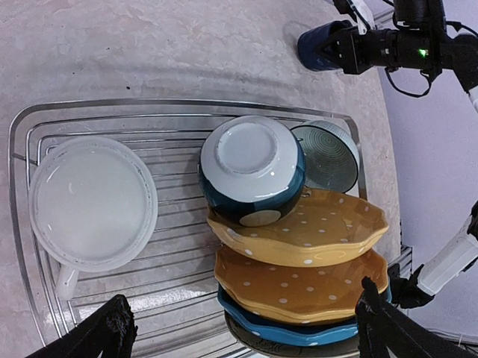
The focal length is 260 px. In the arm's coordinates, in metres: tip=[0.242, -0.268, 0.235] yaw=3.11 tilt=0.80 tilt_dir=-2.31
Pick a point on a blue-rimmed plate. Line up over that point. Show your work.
Blue-rimmed plate: pixel (302, 335)
Spot straight below the gripper: (131, 245)
Error right in the picture ≈ 0.092 m
Error up in the picture ≈ -0.064 m
Picture right, in the arm's axes = (cos(yaw), sin(yaw)) = (cos(3.11), sin(3.11)) = (-1.000, 0.032)
Picture up, in the arm's axes = (-sin(yaw), cos(yaw)) = (-0.032, -1.000)
Move = error right × picture right + error up × picture up = 0.092 × (-1.000, 0.032) + (-0.064) × (-0.032, -1.000) = (-0.090, 0.067) m
Goal = tip + move = (0.242, -0.268) + (-0.090, 0.067) = (0.152, -0.201) m
Distance to move = √((-0.090)² + 0.067²) = 0.112 m
Already lined up (within 0.02 m)? 0.112 ≥ 0.02, so no
